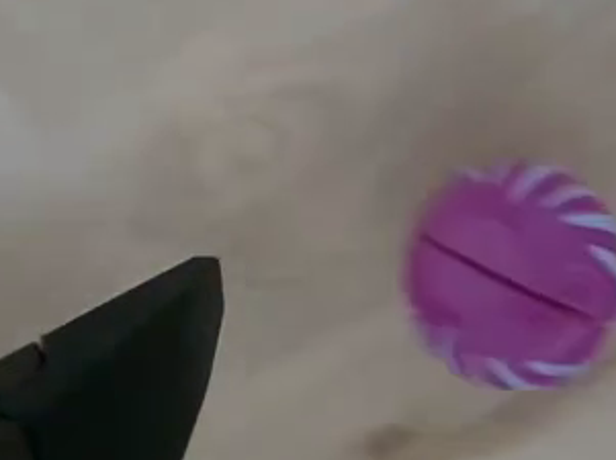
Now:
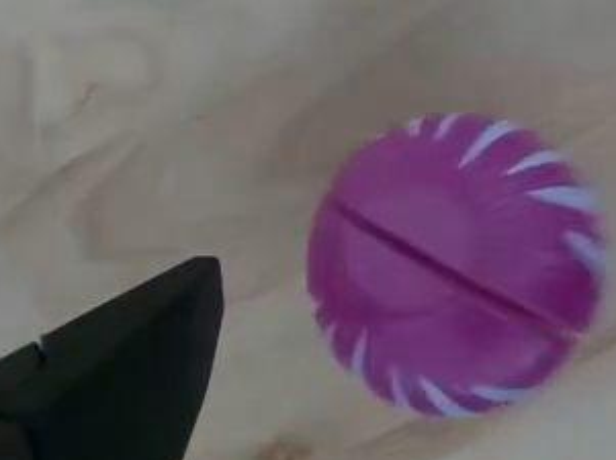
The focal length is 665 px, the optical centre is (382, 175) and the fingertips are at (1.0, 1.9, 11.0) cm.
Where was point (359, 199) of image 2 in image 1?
[437, 230]
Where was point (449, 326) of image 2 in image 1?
[510, 320]
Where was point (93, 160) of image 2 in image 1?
[242, 213]
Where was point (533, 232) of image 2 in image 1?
[566, 247]
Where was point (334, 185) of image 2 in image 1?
[419, 221]
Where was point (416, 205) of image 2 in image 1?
[479, 232]
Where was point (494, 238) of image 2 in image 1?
[535, 253]
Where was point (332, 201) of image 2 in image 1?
[419, 233]
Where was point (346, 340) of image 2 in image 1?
[437, 336]
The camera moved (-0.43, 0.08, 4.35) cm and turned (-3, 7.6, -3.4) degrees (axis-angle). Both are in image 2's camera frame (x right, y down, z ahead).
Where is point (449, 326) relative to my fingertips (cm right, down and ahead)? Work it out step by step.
In image 1: (510, 320)
Lens distortion: small
With the camera's turn undone = (510, 320) rotated by (3, -7.6, 3.4) degrees = (412, 286)
Parallax in y = 286 − 326 = -40 px
Pixels from centre = 286 − 175 = 111 px
Depth = (focal length × move down − pixels from centre × move ahead) / parallax = (665 × 0.08 − 111 × 4.35) / (-40) = (53.2 − 482.85) / (-40) = -429.65 / (-40) = 10.7 cm
Right of the camera = (x − centre x) × depth / focal length = (449 − 382) × 10.7 / 665 = 1.1 cm
Down from the camera = (y − centre y) × depth / focal length = (326 − 175) × 10.7 / 665 = 2.4 cm
Offset = (right, down, depth) − fingertips = (1.1, 2.4, 10.7) − (1.0, 1.9, 11.0) = (0.1, 0.5, -0.3) cm
Would the fingertips close on that exact spot? yes
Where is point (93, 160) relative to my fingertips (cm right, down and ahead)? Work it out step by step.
In image 1: (242, 213)
Lens distortion: small
With the camera's turn undone = (242, 213) rotated by (3, -7.6, 3.4) degrees = (146, 168)
Parallax in x = 146 − 93 = 53 px
Pixels from centre = 146 − 382 = -236 px
Depth = (focal length × move right − pixels from centre × move ahead) / parallax = (665 × (-0.43) − (-236) × 4.35) / 53 = (-285.95 − (-1026.6)) / 53 = 740.65 / 53 = 14.0 cm
Right of the camera = (x − centre x) × depth / focal length = (93 − 382) × 14.0 / 665 = -6.1 cm
Down from the camera = (y − centre y) × depth / focal length = (160 − 175) × 14.0 / 665 = -0.3 cm
Offset = (right, down, depth) − fingertips = (-6.1, -0.3, 14.0) − (1.0, 1.9, 11.0) = (-7.1, -2.2, 3.0) cm
Would the fingertips close on that exact spot? no
